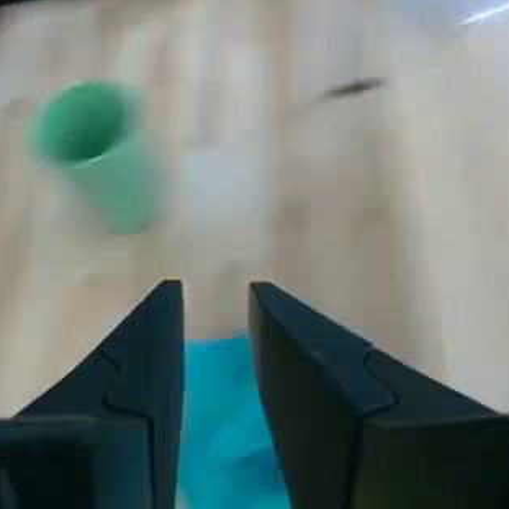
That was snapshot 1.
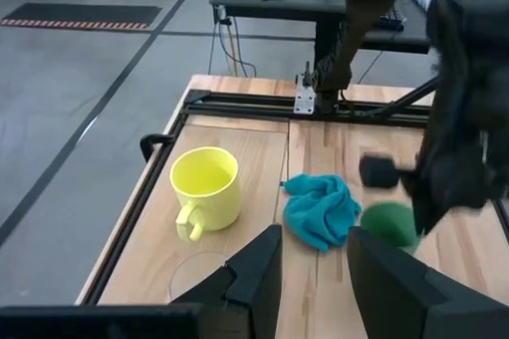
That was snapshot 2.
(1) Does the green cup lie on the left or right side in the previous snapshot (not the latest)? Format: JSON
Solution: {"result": "left"}
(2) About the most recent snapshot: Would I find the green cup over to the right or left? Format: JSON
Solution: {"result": "right"}
